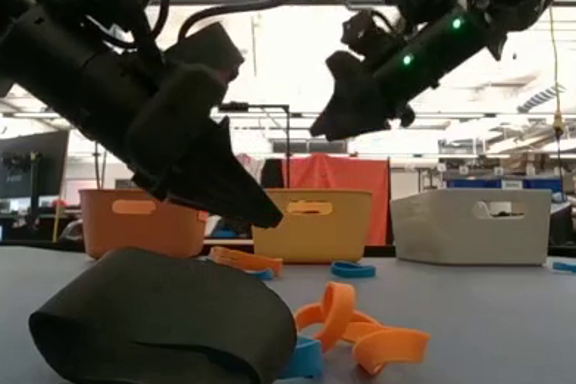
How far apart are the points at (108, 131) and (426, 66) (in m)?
0.341
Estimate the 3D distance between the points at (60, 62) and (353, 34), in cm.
32.8
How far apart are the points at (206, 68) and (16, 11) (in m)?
0.169
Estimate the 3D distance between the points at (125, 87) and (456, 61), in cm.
35.1
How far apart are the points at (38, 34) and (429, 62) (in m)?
0.370
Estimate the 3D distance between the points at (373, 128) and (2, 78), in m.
0.400
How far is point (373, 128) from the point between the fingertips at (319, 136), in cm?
6.5
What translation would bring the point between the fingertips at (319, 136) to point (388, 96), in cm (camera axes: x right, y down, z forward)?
6.7, -3.6, -6.7
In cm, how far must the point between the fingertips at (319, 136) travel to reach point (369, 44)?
12.1
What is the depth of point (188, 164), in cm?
27.9
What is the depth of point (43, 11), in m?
0.297
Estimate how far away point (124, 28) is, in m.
0.331
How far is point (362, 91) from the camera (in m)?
0.458
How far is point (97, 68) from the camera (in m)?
0.296
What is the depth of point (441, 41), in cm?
48.6
